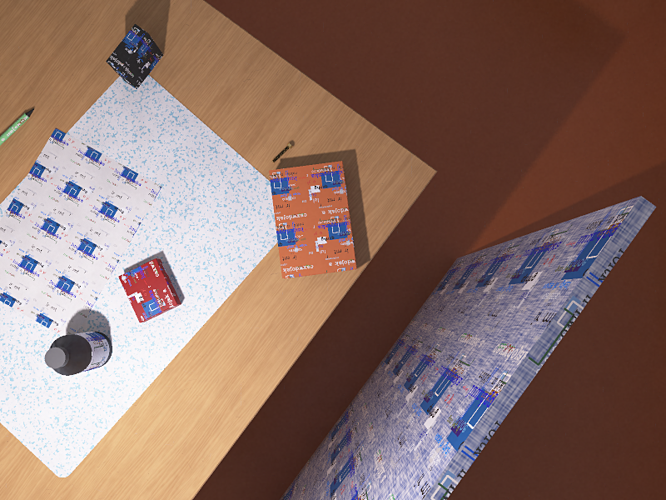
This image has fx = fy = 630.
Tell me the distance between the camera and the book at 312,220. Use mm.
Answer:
I'd estimate 1031 millimetres.
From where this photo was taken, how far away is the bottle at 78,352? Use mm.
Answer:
It's about 930 millimetres away.
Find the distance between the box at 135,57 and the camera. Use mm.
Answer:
About 1008 millimetres from the camera.
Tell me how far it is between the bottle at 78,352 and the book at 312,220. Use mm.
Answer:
Roughly 408 millimetres in a straight line.
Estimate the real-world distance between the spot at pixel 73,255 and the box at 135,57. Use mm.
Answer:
Straight line: 342 millimetres.
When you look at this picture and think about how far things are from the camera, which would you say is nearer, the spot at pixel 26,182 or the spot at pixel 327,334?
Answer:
Closer: the spot at pixel 26,182
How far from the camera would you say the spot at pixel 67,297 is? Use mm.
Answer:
That's 1053 millimetres.
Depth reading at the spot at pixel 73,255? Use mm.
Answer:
Approximately 1059 millimetres.
